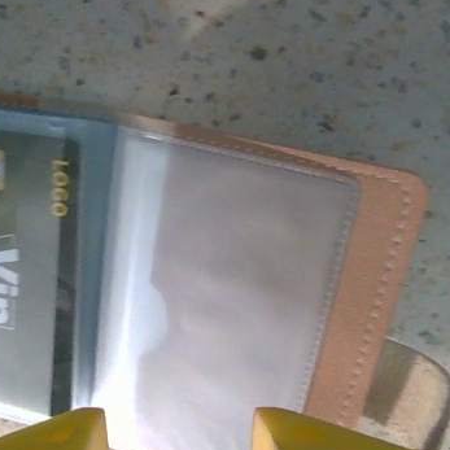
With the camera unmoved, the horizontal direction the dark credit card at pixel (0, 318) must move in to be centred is right.
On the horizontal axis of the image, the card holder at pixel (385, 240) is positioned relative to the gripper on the right.
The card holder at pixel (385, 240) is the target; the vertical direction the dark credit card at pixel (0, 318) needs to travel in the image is up.
